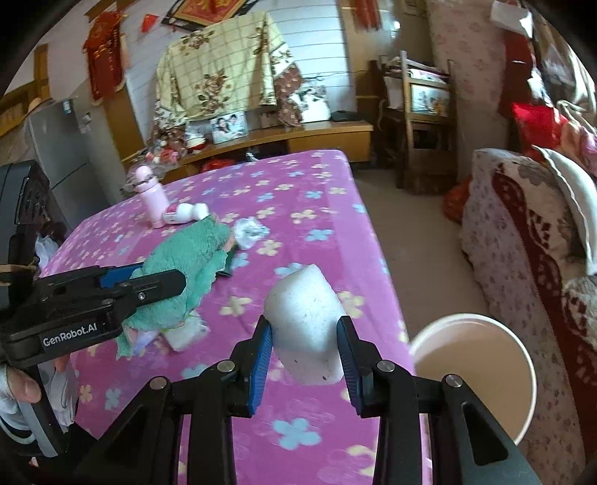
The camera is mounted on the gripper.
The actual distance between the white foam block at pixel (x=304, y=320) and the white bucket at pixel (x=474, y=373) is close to 47.5 centimetres.
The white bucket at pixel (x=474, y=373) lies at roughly 33.8 centimetres from the camera.
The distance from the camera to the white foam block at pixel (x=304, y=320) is 10.3 centimetres.
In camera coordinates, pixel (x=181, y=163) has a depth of 131.4 centimetres.
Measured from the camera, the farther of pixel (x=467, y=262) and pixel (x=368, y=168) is pixel (x=368, y=168).
